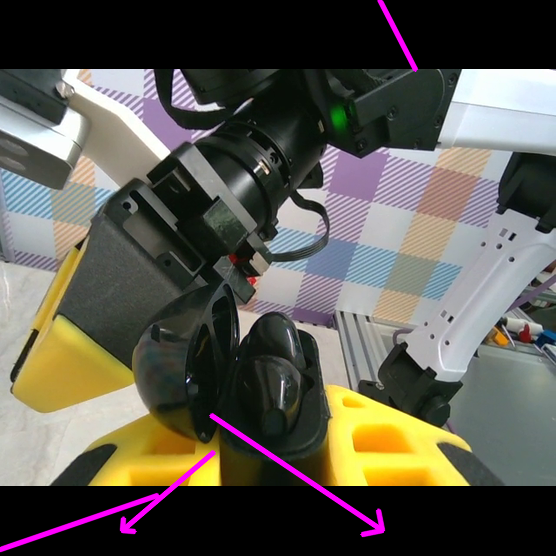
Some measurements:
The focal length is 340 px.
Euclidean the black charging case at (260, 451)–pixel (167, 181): 0.105 m.
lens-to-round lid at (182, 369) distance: 0.055 m.
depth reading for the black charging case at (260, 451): 0.056 m.
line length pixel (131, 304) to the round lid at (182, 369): 0.074 m.
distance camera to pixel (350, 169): 0.623 m.
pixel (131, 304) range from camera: 0.120 m.
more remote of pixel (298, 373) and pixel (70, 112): Pixel (70, 112).
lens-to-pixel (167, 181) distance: 0.129 m.
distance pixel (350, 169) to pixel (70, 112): 0.555 m.
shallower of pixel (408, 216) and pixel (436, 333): Pixel (436, 333).
